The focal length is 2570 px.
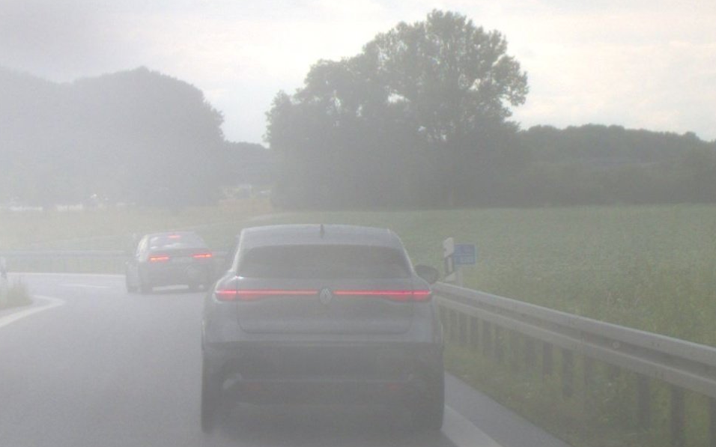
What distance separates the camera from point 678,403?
19.3m

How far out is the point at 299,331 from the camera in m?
17.3

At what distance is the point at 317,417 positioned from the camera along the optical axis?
17322mm

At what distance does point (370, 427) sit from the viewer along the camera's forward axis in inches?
681

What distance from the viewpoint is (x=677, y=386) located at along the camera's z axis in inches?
757

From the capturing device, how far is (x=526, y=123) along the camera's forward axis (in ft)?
131

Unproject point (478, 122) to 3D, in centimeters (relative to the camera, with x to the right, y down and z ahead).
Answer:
(187, -156, 3995)

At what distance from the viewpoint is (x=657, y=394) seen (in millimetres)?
19101

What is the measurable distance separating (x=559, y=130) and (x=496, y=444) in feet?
74.6

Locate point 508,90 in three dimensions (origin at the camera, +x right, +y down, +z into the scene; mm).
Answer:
(2333, -2045, 39854)

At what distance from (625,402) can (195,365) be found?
13.3 feet

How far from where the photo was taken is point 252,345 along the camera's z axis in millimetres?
17347

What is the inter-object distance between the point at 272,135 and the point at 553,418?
12.8 feet

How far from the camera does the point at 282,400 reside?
1728cm

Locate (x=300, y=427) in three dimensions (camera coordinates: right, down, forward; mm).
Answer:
(-385, 1371, 17295)

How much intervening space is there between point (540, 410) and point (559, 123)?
19.1 meters
